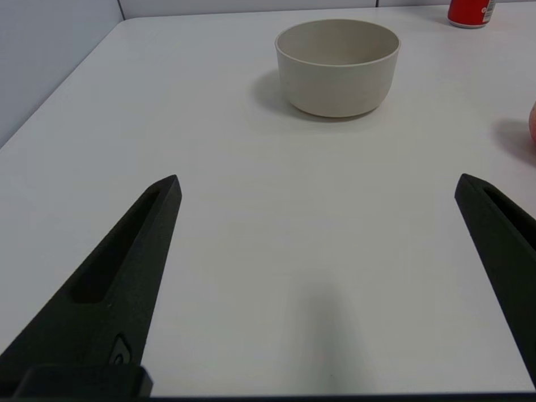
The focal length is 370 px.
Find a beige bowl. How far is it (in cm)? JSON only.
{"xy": [337, 73], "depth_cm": 28.5}
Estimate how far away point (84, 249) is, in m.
0.23
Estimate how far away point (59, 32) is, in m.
0.41
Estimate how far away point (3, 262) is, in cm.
22.3
